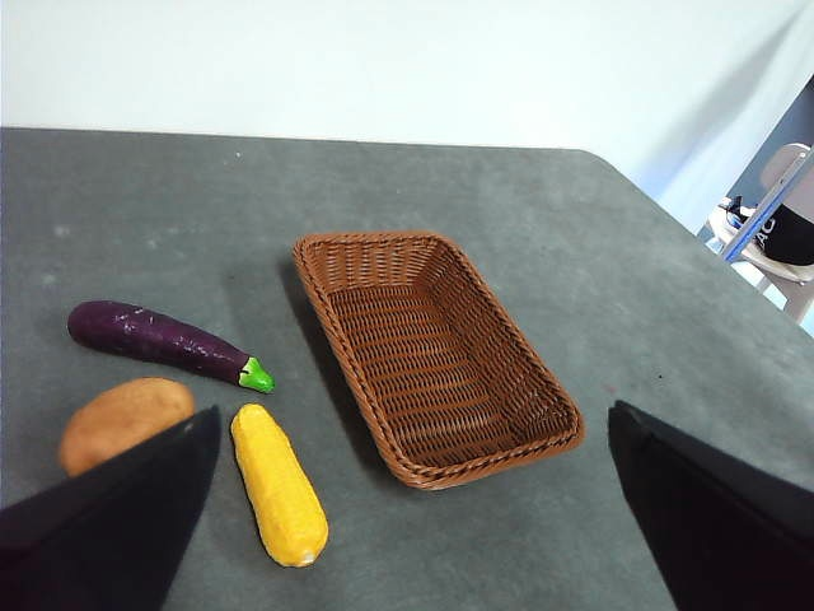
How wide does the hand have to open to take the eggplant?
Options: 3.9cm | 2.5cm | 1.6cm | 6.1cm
3.9cm
